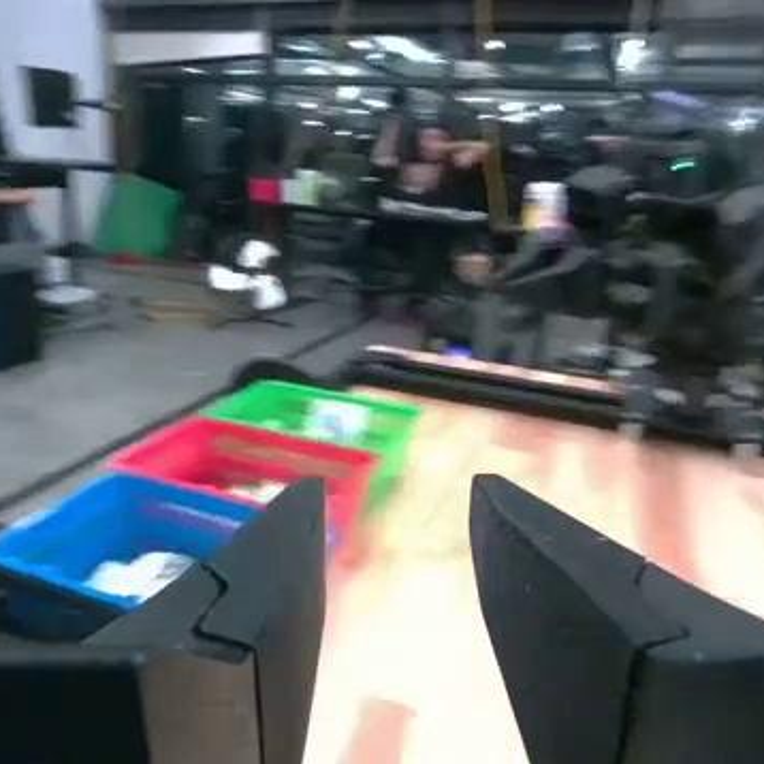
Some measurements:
Query: The blue bin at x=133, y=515 right of the gripper? Answer yes or no.
Result: No.
Query: The blue bin: still ahead of the fingertips after they advance 20 centimetres in the direction they face? Answer yes or no.
Result: Yes.
Query: The blue bin relative to the end effector axis, up/down, as seen from the wrist camera? Reply in plain English.
Result: 16.8 centimetres down relative to the gripper axis.
